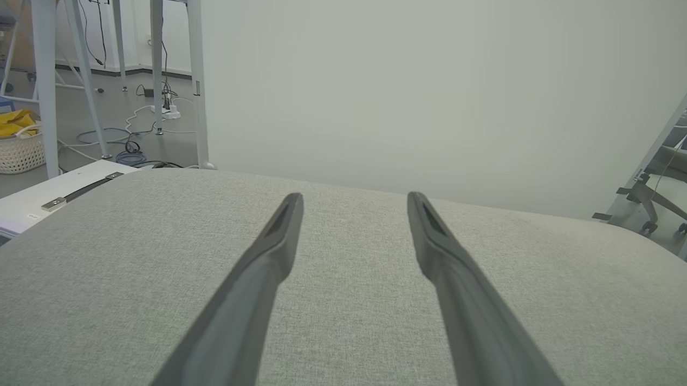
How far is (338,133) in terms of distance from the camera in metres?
0.663

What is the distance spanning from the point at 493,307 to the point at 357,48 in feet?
1.994

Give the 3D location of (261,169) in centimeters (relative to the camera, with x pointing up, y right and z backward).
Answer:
(6.6, -22.3, -72.2)

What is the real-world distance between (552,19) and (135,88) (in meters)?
2.748

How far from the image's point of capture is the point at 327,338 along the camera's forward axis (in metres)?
0.227

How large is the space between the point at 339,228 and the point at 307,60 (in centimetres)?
41.8

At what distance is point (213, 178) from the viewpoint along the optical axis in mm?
438

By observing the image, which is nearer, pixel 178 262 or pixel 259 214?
pixel 178 262

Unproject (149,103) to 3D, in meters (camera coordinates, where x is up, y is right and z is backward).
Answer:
(0.665, -1.443, -1.902)

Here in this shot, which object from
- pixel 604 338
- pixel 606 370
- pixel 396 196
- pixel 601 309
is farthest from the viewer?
pixel 396 196

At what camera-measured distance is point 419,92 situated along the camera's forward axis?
60.3 cm

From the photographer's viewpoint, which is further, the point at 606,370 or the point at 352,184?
the point at 352,184

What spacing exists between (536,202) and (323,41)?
718 mm

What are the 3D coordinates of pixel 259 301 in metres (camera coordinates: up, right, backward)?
(-0.028, -0.022, -0.068)

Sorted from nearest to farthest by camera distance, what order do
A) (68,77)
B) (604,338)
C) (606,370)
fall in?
(606,370), (604,338), (68,77)

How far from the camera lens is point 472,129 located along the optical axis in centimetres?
64.4

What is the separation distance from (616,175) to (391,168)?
623 mm

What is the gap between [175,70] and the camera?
2.371 meters

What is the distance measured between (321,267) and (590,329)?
0.982ft

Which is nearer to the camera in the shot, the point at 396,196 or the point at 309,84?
the point at 396,196

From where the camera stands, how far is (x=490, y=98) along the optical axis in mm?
605

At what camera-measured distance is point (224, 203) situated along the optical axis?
368 mm

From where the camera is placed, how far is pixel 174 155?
4.194ft
